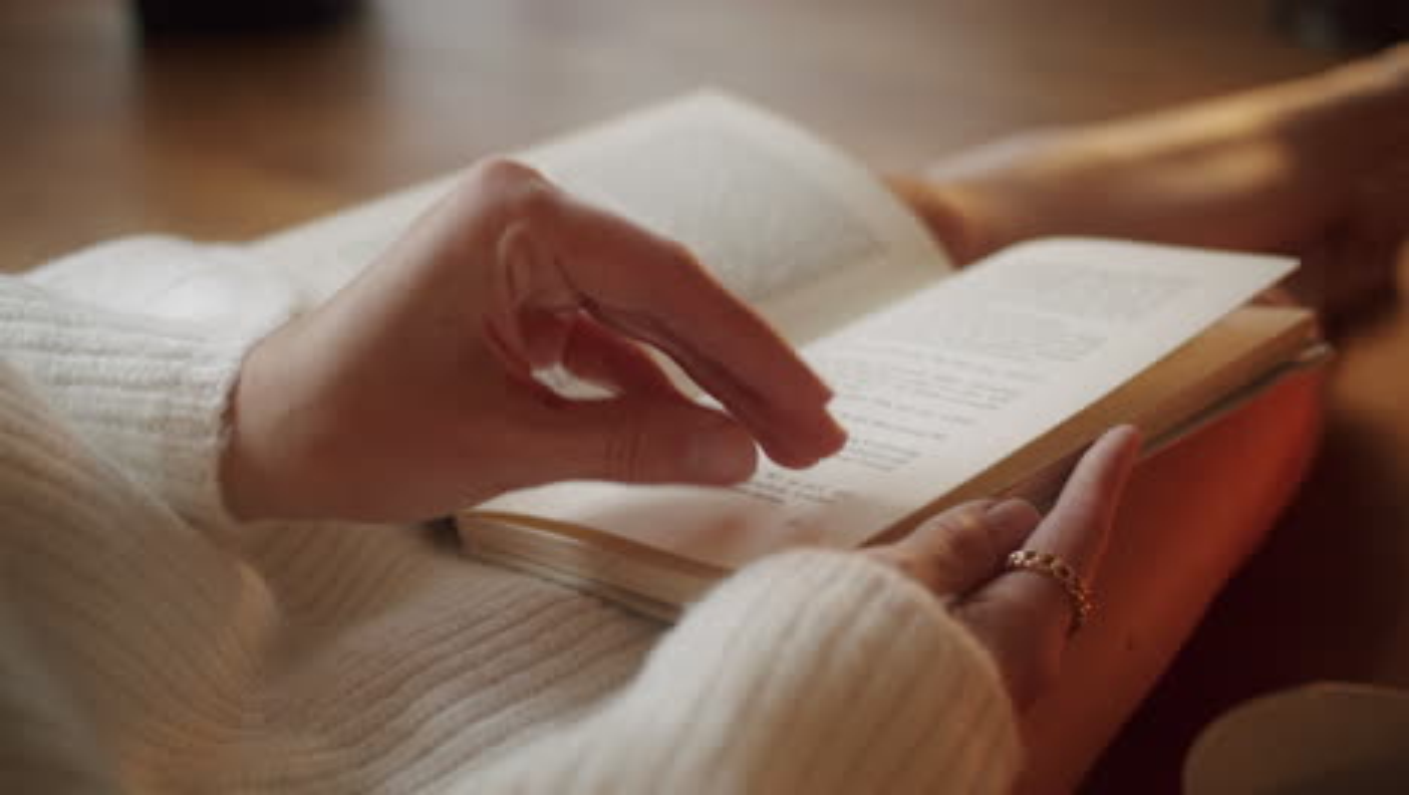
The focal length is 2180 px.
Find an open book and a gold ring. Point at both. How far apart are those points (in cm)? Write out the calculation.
Open book: at (865, 338), depth ≈ 55.5 cm
Gold ring: at (1058, 576), depth ≈ 43.6 cm
Offset in the image plane ≈ 5.9 cm
Depth offset = 55.5 - 43.6 = 11.9 cm
Distance = sqrt(offset in the image plane^2 + depth offset^2) = sqrt(5.9^2 + 11.9^2) = 13.3 cm
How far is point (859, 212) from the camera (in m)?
0.657
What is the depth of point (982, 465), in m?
0.467
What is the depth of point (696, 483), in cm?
46.4
